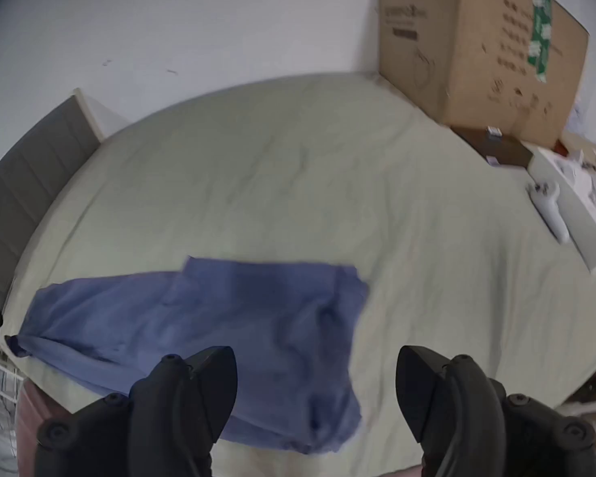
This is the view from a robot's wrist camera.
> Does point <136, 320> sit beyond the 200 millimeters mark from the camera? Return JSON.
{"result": true}
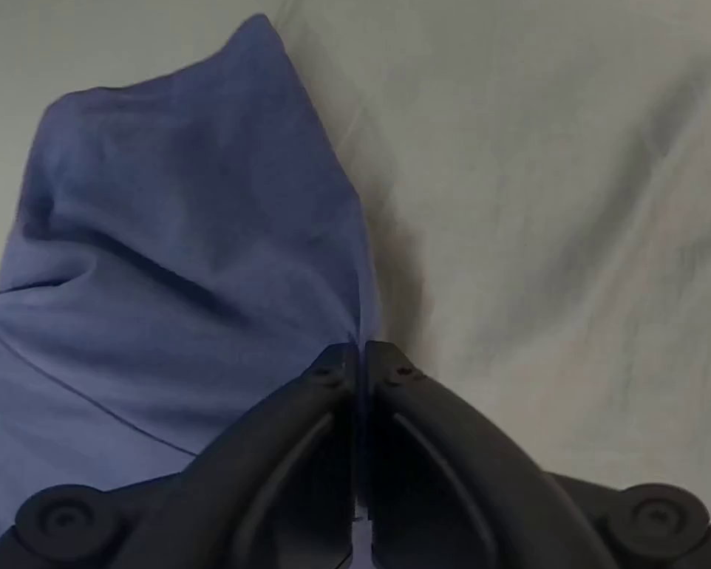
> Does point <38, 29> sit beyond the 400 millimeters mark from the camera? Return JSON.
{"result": false}
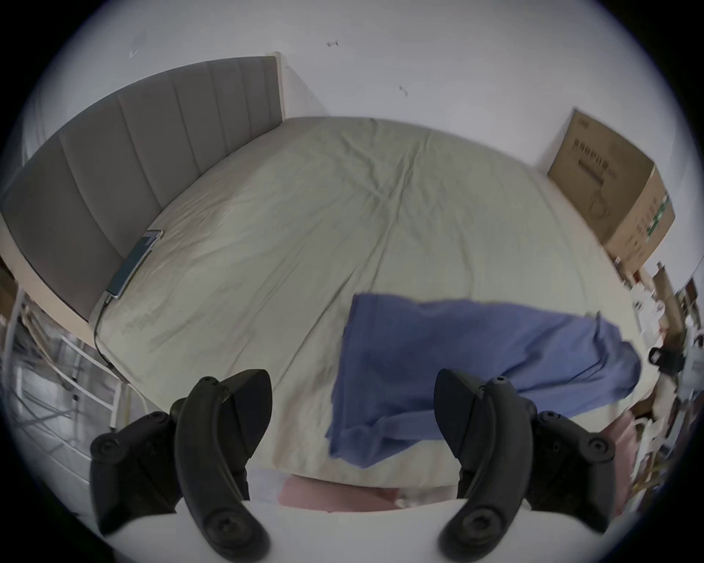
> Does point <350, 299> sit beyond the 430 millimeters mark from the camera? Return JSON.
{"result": false}
